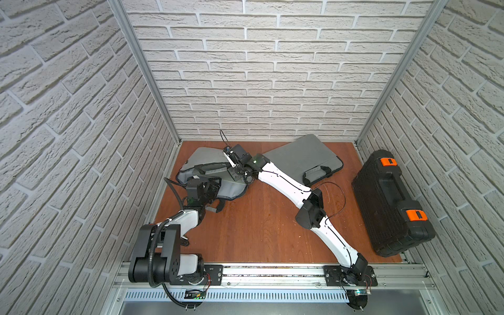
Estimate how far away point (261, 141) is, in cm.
124.6
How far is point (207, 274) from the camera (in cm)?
75.0
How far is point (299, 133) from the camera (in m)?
1.23
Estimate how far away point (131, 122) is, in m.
0.82
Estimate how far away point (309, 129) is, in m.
1.21
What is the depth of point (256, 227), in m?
0.89
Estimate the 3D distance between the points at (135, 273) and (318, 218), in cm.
52.9
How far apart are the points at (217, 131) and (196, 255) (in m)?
0.76
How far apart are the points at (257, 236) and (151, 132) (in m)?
0.74
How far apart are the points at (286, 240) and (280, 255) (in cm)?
6.8
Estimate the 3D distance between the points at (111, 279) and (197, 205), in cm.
44.1
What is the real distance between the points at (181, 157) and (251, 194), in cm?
50.5
